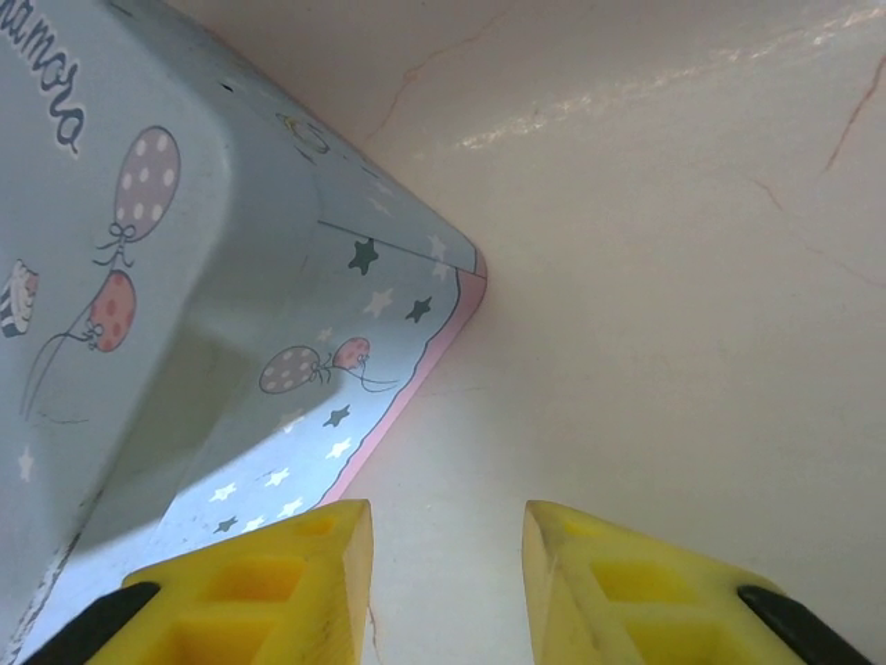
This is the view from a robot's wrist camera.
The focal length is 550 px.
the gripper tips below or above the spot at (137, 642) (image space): above
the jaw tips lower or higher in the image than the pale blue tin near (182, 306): lower
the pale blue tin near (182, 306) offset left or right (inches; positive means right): -1.4
